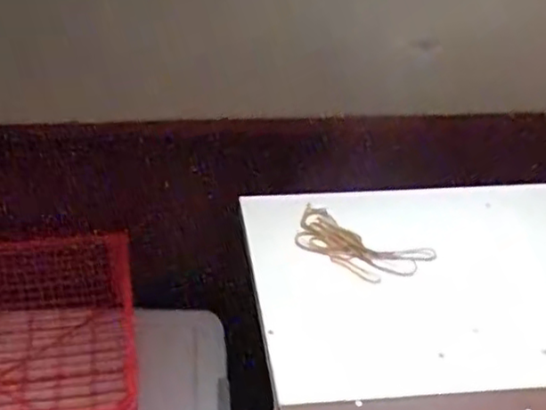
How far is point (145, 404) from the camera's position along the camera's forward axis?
41.63 inches

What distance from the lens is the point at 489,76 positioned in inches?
39.96

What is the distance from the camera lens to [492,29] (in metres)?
0.948

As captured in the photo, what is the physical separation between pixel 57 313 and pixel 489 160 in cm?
77.2

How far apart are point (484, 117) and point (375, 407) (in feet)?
2.262

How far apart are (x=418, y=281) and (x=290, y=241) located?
131mm

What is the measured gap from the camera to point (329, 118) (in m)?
0.946

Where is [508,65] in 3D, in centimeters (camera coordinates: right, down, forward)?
(35.6, -21.2, 101.6)

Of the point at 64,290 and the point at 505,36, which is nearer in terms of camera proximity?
the point at 505,36

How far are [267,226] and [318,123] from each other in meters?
0.296

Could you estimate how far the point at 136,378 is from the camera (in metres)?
1.033

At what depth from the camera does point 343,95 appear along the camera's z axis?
36.74 inches

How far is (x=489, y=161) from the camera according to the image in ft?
3.682

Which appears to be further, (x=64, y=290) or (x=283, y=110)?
(x=64, y=290)

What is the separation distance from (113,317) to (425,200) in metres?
0.581

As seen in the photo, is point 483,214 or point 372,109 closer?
point 483,214

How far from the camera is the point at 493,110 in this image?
107.0 centimetres

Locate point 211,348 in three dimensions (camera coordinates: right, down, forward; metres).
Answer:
(-0.102, 0.236, 1.081)

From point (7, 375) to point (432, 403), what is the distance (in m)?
0.741

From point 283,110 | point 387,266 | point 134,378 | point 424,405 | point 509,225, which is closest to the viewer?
point 424,405

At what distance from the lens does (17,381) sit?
1005mm

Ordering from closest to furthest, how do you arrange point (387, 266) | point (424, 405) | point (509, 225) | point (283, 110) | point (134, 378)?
1. point (424, 405)
2. point (387, 266)
3. point (509, 225)
4. point (283, 110)
5. point (134, 378)

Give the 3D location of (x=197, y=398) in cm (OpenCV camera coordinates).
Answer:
(-12.2, 31.2, 105.0)
